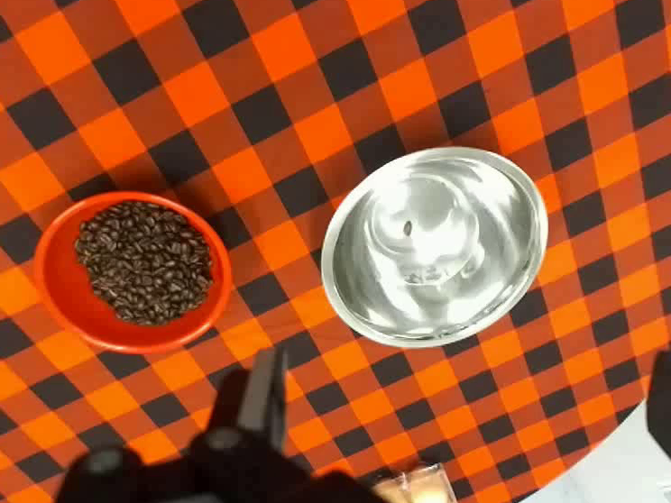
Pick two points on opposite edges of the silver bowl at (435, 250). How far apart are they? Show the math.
Physical span ≈ 19.9 cm
Edges: (321, 276), (546, 219)
Apparent span = √((546 − 321)² + (276 − 219)²) = 232 px
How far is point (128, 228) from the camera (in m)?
0.569
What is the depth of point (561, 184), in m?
0.634
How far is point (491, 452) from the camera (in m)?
0.835
